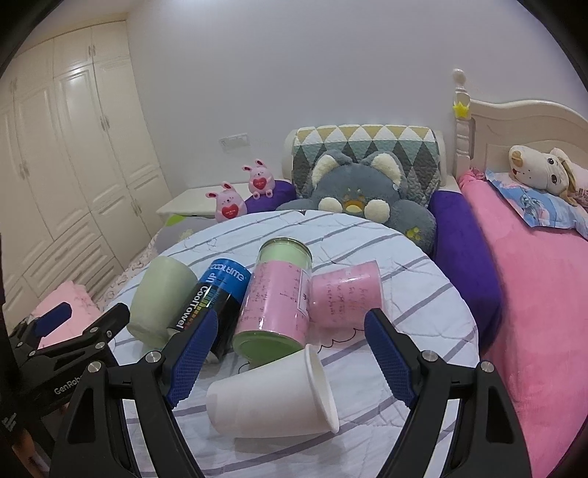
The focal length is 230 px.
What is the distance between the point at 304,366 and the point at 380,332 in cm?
6.0

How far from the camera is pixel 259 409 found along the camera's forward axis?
12.1 centimetres

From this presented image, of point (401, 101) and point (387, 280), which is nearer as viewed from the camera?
point (387, 280)

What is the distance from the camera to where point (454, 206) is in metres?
0.612

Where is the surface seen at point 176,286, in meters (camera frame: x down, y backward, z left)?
(0.043, -0.256, 0.141)

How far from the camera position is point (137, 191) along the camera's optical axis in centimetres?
158.5

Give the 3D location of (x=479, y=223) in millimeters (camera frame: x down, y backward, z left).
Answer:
(-94, -550, -623)

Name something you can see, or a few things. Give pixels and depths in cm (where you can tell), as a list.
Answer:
- pink roll [346, 294]: 19.9 cm
- pink bed [533, 294]
- striped round cushion [423, 294]: 23.0 cm
- blue-black CoolTowel can [220, 285]: 23.1 cm
- pink label [276, 298]: 19.4 cm
- white paper cup [272, 397]: 12.2 cm

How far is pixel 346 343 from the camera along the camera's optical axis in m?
0.207

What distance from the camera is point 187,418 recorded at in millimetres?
161

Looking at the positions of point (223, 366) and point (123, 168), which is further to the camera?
point (123, 168)

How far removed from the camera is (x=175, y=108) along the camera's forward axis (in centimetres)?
127.8

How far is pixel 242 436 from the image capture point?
0.410 ft

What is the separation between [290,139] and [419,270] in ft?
3.153

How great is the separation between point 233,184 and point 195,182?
40.8 centimetres

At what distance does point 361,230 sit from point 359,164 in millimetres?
544

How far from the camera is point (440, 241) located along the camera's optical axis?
548 millimetres

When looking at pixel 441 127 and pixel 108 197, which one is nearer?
pixel 441 127
